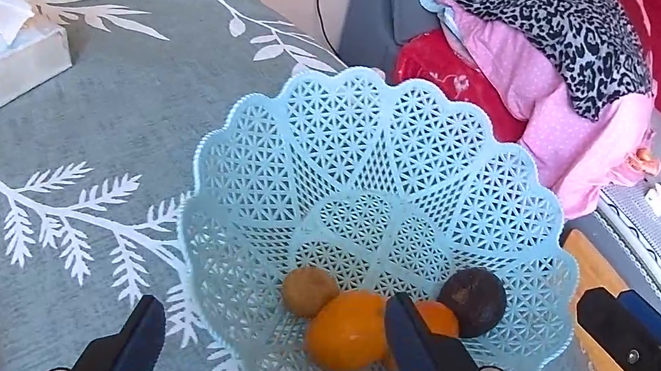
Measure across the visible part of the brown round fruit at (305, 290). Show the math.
Real size ≈ 2.7 cm
Edge pixels: (287, 308), (326, 271)
Size in pixels = sqrt((326 - 287)^2 + (308 - 271)^2) = 54 px
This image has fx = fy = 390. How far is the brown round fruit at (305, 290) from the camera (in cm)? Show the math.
Depth = focal length * real size / size in pixels = 390 * 2.7 / 54 = 19.5 cm
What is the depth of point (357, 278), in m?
0.214
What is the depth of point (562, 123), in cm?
88.5
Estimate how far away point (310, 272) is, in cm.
19.2
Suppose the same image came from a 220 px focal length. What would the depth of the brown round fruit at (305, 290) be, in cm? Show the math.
Depth = focal length * real size / size in pixels = 220 * 2.7 / 54 = 11.0 cm
